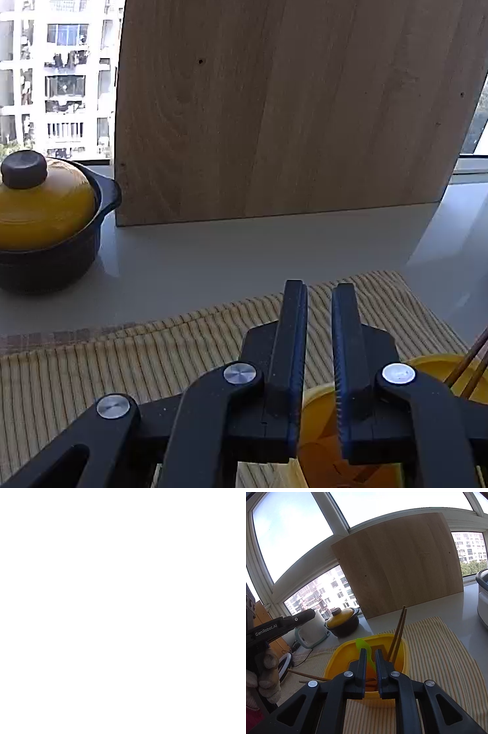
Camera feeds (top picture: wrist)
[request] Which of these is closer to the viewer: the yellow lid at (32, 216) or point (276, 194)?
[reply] Pretty sure it's the yellow lid at (32, 216).
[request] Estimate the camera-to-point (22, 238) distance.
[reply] It's roughly 0.337 meters from the lens.
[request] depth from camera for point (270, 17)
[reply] About 0.391 meters from the camera.
